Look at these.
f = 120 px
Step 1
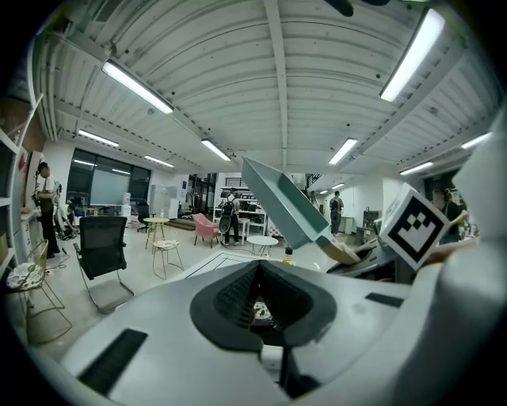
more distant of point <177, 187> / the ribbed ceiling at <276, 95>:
point <177, 187>
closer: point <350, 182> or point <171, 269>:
point <171, 269>
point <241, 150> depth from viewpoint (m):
3.46
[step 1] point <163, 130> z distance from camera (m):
2.31
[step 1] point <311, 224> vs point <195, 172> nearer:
point <311, 224>
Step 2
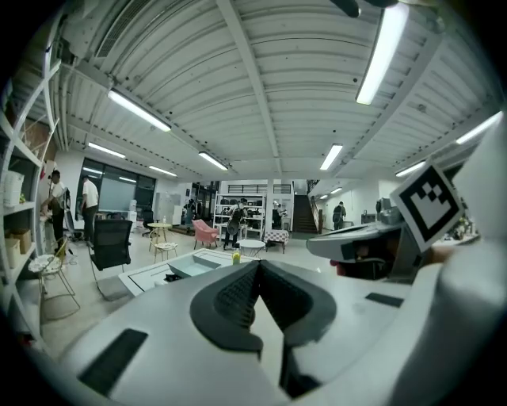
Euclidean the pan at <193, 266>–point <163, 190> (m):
5.72
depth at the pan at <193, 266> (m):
0.52
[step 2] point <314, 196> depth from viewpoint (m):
5.06
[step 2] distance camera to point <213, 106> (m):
1.68
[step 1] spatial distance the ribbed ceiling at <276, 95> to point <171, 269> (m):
3.36
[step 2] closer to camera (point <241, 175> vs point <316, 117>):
point <316, 117>
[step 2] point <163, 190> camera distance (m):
4.67
